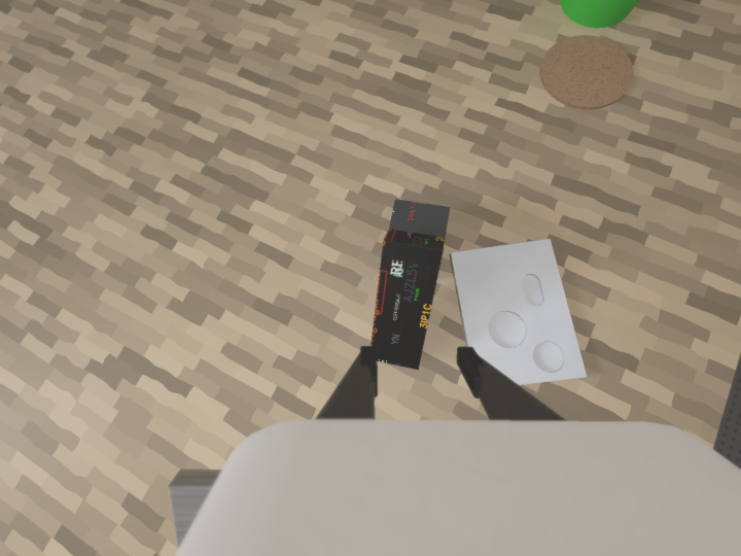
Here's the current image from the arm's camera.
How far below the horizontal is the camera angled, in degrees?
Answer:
75
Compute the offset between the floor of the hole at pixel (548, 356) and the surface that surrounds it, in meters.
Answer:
0.005
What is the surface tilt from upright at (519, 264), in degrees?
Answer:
90
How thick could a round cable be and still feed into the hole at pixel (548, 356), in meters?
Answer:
0.028
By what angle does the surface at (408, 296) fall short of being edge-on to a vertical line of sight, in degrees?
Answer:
50
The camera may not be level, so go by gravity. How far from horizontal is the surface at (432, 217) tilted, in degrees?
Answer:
0
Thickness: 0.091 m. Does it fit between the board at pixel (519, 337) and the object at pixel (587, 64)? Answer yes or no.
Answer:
Yes
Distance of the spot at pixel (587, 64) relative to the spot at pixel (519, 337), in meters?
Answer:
0.325
